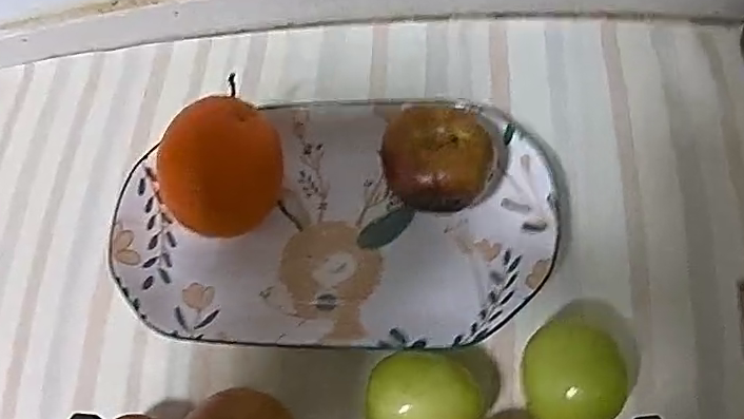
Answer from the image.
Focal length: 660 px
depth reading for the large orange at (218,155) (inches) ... 13.9
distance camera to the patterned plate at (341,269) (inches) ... 15.2
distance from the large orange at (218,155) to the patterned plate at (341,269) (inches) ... 3.9
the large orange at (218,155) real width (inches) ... 2.9
